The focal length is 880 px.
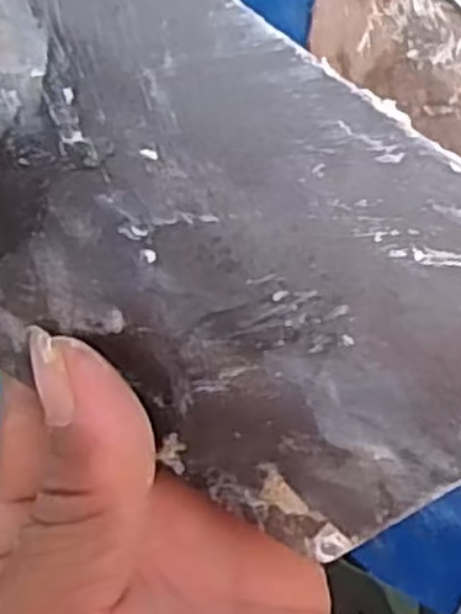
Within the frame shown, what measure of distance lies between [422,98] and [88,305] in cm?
48.0

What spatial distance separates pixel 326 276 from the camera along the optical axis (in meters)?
0.156

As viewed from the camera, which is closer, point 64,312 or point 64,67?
point 64,67

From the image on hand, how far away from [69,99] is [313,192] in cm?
4.5

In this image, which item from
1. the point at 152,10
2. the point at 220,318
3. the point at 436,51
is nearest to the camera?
the point at 152,10

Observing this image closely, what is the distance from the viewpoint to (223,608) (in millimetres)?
207

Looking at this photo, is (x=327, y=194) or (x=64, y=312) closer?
(x=327, y=194)

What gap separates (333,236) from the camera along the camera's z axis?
0.152 metres

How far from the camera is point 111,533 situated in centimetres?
16.8

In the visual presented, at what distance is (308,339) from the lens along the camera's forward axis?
16.4 cm

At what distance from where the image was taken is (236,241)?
157 mm

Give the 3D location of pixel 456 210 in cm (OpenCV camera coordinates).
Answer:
(3.8, -1.6, 14.5)

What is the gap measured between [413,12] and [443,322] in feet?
1.653

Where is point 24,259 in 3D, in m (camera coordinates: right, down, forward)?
(-0.039, -0.009, 0.170)

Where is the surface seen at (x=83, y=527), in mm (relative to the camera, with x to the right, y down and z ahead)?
(-27, 40, 167)

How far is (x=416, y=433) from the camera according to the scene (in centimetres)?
17.0

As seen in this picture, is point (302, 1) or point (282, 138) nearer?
point (282, 138)

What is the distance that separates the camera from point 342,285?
157mm

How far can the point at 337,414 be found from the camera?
17.2cm

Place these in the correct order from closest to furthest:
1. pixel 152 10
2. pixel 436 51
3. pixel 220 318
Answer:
1. pixel 152 10
2. pixel 220 318
3. pixel 436 51

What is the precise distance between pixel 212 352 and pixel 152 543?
54 millimetres
